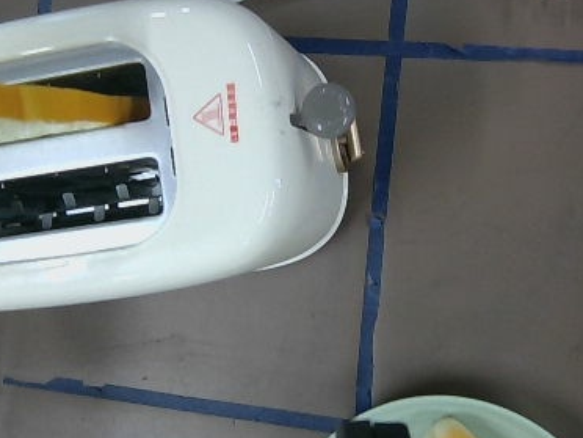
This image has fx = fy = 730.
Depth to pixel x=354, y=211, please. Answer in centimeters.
44.9cm.
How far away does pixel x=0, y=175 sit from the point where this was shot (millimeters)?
326mm.
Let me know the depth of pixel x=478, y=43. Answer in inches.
17.0in.
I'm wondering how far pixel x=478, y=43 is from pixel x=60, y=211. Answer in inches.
10.2in.
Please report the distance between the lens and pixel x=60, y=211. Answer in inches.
13.5in.
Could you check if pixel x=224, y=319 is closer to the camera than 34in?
Yes.
